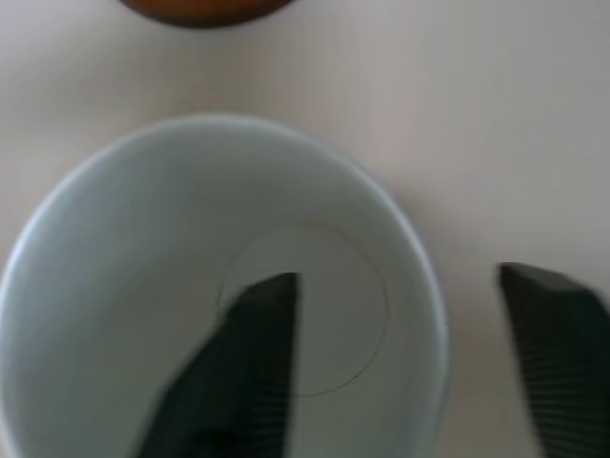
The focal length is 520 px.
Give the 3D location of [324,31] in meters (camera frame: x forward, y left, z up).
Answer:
(0.168, -0.007, 0.064)

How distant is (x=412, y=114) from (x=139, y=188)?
97mm

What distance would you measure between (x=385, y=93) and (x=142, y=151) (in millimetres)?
97

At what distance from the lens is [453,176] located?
0.16m

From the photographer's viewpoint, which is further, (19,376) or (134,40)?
(134,40)

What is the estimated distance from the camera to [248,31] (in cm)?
17.2

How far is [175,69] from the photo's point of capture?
0.578ft

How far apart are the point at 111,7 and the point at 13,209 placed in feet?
0.26

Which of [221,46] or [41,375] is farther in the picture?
[221,46]

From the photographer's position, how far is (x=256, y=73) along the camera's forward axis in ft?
0.56

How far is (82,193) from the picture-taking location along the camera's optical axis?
93mm

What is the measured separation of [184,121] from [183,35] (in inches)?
4.03

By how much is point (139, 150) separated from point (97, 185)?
1.1 centimetres

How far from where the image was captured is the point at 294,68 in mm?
170

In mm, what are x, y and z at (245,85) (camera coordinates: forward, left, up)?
(173, 19, 47)

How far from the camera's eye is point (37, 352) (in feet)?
0.31

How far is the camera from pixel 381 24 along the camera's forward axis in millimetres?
164

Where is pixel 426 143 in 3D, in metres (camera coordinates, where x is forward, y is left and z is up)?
(0.162, -0.038, 0.027)

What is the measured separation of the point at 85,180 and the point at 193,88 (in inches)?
3.60

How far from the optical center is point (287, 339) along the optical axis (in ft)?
0.28
